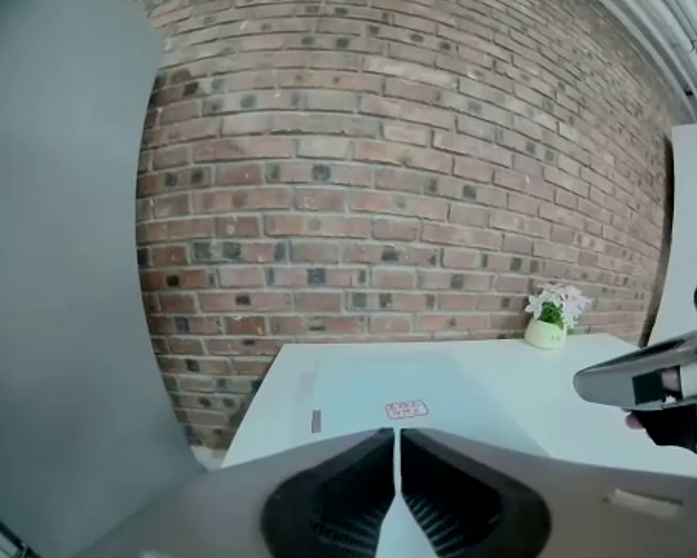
* **the red brick wall at pixel x=404, y=161 distance from viewpoint:** 51.2 cm.
* **camera range to the point at x=232, y=131:** 48.5 cm.
* **the point at x=225, y=321 / the red brick wall at pixel x=404, y=161 distance:** 56.7 cm.
* **depth reading for the point at x=225, y=321:** 55.0 cm.
